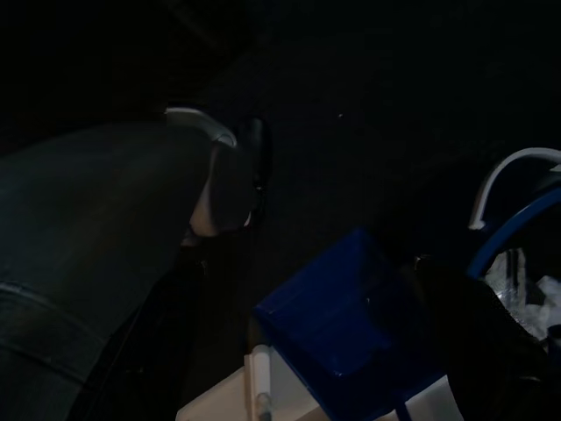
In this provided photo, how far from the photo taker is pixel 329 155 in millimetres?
577

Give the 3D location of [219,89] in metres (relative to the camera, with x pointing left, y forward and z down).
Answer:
(0.095, 0.559, -0.185)

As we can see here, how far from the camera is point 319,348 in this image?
2.188 feet

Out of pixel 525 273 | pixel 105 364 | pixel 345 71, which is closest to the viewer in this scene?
pixel 105 364

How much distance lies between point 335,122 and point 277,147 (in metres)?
0.101

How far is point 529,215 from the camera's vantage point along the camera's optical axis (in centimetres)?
32.3

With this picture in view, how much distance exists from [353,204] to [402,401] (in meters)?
0.315

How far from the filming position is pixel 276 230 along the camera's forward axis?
2.061 feet

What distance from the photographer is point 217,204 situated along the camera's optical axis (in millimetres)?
275

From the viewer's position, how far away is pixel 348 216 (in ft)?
1.978

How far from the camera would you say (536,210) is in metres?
0.321

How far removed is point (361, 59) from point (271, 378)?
1.890ft

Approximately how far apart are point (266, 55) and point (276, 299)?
1.382 feet

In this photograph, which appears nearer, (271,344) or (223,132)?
(223,132)

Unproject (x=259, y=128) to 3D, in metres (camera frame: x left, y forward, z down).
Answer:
(0.033, 0.570, -0.125)

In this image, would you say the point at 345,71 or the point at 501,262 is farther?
the point at 345,71

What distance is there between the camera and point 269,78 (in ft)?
1.815

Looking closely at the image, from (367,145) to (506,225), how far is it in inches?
10.84

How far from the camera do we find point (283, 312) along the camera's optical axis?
0.661 m

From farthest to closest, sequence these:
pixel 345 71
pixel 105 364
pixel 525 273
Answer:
1. pixel 345 71
2. pixel 525 273
3. pixel 105 364

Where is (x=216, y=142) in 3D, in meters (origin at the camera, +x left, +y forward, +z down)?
(0.049, 0.273, -0.049)

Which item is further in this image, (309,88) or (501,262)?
(309,88)

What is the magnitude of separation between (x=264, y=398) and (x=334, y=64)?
55.2 cm
